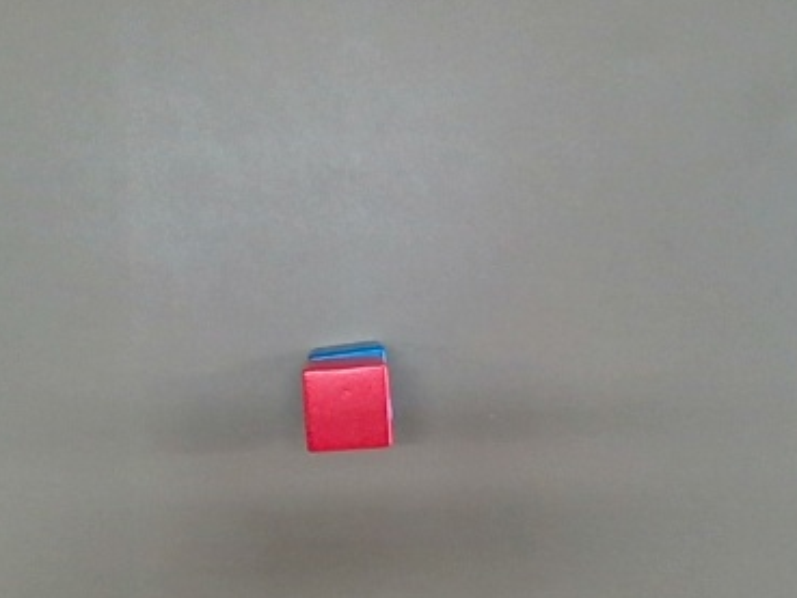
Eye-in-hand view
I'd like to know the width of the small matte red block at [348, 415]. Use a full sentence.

The true width of the small matte red block at [348, 415] is 4.8 cm.

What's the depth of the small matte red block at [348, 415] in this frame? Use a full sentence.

Relative to the camera, the small matte red block at [348, 415] sits at a depth of 48.0 cm.

